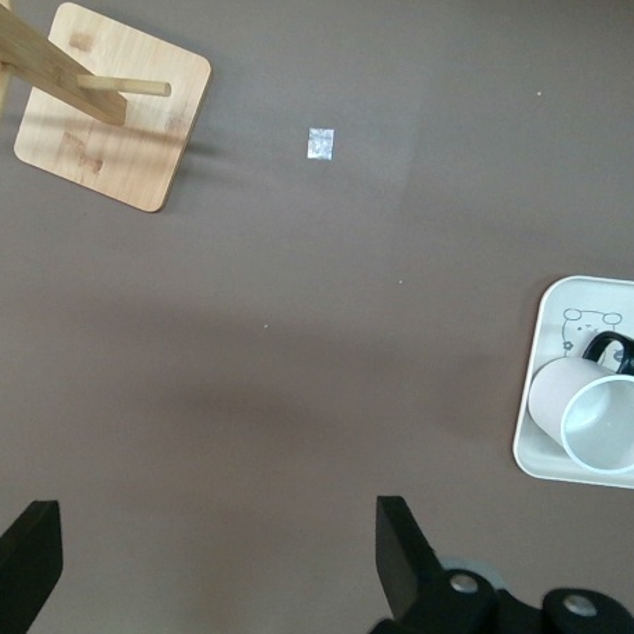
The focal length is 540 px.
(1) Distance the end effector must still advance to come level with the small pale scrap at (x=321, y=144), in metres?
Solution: Approximately 0.389 metres.
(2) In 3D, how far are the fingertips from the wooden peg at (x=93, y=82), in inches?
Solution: 13.6 inches, roughly.
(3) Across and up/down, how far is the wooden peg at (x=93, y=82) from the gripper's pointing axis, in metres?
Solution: The alignment correction needed for the wooden peg at (x=93, y=82) in gripper coordinates is 0.111 metres to the left and 0.210 metres up.
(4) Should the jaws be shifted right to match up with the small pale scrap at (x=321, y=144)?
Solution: yes
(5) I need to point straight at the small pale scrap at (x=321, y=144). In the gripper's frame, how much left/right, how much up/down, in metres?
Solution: You'd move 0.075 metres to the right and 0.193 metres up.
